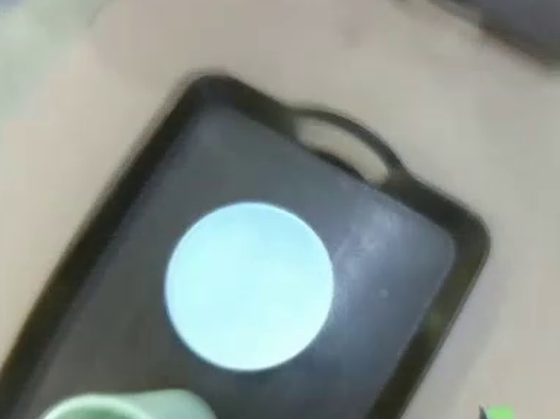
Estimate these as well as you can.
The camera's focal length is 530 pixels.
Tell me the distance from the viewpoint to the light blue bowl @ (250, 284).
Around 35.3 centimeters
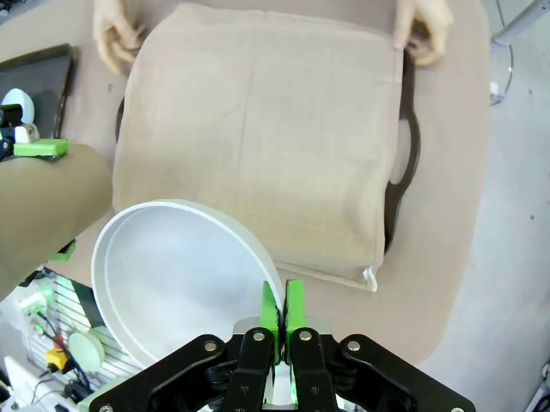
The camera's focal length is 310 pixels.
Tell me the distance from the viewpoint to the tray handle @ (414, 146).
Around 34.6 centimeters
